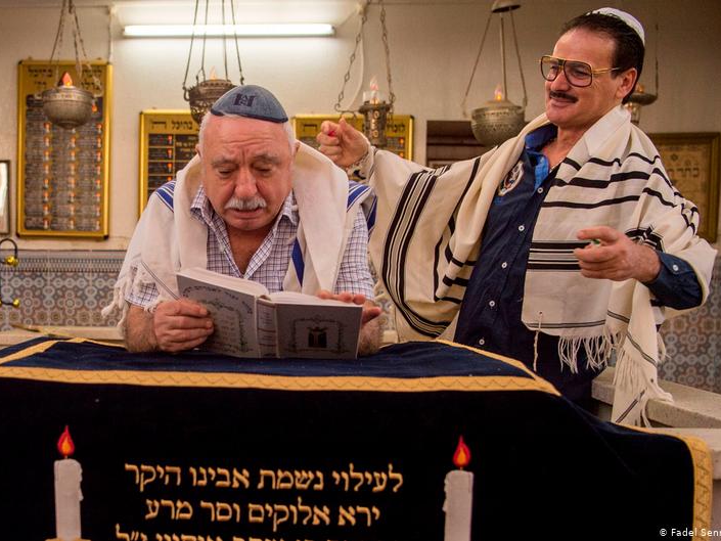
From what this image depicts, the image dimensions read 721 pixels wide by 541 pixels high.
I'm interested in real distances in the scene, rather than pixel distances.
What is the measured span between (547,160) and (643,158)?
303 mm

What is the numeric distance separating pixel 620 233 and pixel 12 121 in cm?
609

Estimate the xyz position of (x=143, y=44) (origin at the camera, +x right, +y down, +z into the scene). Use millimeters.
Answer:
(-1949, -2031, 6468)

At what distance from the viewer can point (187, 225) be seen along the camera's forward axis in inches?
77.2

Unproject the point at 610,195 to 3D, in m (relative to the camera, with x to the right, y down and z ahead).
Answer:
(0.77, -0.23, 2.26)

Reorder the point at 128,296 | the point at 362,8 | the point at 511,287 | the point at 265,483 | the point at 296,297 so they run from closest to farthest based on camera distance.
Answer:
1. the point at 265,483
2. the point at 296,297
3. the point at 128,296
4. the point at 511,287
5. the point at 362,8

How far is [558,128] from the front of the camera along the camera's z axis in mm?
2479

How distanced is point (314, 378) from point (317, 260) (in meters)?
0.59

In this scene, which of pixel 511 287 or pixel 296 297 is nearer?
pixel 296 297

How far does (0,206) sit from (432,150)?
3.89m

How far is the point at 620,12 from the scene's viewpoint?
236 centimetres

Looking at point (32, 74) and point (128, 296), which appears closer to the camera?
point (128, 296)

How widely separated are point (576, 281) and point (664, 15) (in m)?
5.13

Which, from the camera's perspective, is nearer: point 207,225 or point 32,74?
point 207,225

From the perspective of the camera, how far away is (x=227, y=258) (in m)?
2.00

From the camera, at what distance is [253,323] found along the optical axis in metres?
1.66

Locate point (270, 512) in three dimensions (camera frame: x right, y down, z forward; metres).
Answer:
(-0.17, 0.46, 1.38)

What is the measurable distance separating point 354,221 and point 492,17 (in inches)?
194

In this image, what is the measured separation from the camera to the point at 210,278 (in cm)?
163

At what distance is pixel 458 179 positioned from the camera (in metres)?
2.61

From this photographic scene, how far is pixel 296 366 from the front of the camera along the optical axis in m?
1.55

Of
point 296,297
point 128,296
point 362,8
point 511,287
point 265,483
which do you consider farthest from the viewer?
point 362,8

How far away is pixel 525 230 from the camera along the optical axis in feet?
7.75
